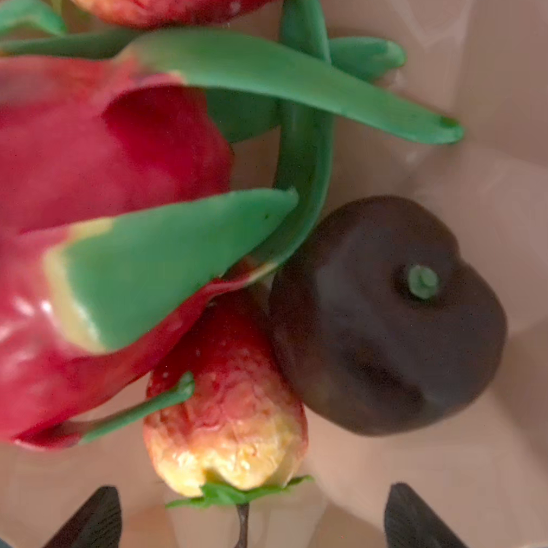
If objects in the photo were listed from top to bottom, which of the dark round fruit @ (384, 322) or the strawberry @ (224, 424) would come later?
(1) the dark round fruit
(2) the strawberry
(2)
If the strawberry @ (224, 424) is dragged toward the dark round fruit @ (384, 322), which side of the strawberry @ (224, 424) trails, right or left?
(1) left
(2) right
(1)
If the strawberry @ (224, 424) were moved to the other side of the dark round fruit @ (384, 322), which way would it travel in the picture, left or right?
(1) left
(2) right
(2)
